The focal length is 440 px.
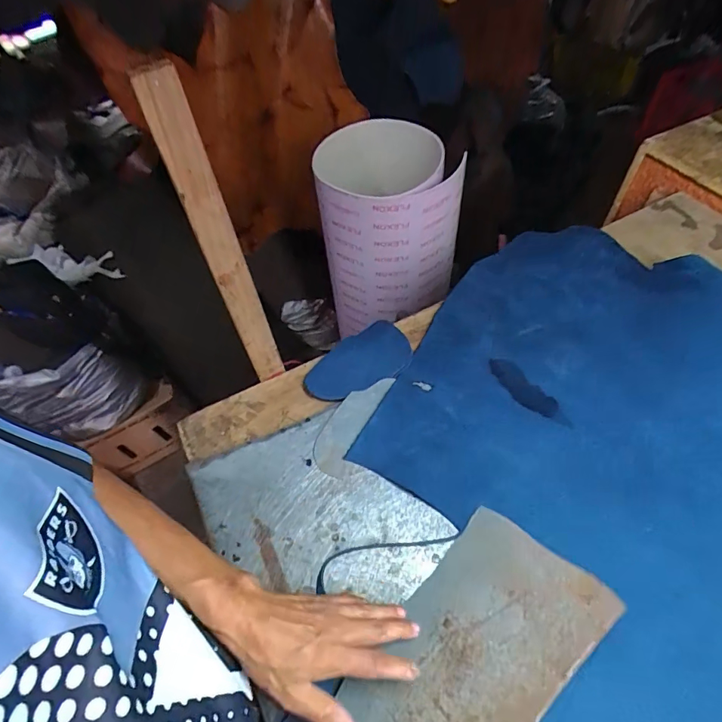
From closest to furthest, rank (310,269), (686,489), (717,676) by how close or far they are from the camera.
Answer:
(717,676) → (686,489) → (310,269)

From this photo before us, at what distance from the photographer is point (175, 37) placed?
89.6cm

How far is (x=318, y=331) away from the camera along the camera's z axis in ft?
5.492

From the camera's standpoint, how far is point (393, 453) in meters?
0.552

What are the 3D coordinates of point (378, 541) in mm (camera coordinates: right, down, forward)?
(20, 204, 497)

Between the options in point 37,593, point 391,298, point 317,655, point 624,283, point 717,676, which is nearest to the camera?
point 37,593

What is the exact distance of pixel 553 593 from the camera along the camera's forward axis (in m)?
0.421

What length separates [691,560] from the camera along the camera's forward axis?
0.482m

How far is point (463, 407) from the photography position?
58.1cm

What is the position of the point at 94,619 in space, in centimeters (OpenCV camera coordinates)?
(-15.1, 14.7, 24.9)

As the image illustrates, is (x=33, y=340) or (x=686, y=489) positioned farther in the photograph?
(x=33, y=340)

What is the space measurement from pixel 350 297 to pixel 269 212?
41.5cm

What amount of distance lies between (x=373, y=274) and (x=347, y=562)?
0.606 meters

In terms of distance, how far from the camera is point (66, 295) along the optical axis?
3.534 feet

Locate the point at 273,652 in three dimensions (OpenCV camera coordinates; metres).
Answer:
(-0.072, 0.237, 0.358)

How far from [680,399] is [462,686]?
1.476ft

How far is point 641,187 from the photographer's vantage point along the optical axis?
88.9 cm

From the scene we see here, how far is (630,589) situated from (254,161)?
1.139 m

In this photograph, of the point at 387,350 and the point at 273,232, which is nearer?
the point at 387,350

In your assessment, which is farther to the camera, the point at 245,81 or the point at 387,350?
the point at 245,81

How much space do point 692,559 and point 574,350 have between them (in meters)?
0.282

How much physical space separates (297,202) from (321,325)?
0.549m

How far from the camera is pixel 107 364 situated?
1.186 metres
